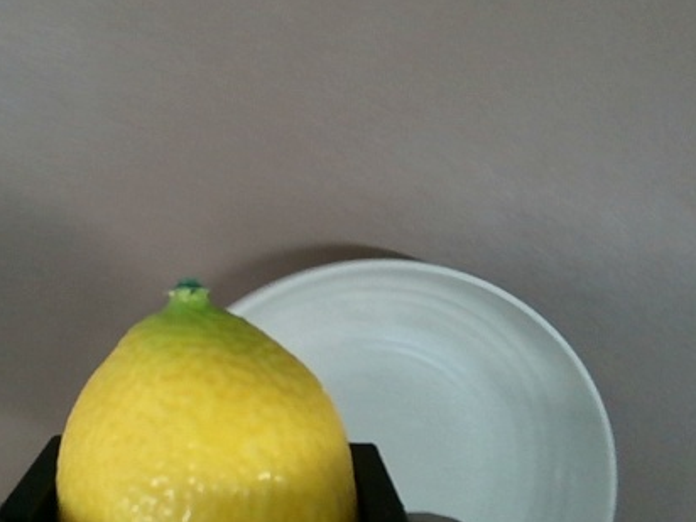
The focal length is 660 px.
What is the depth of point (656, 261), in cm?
27.9
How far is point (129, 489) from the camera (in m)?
0.120
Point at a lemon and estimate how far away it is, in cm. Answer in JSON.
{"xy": [206, 485], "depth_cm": 11.9}
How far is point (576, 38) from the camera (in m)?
0.266
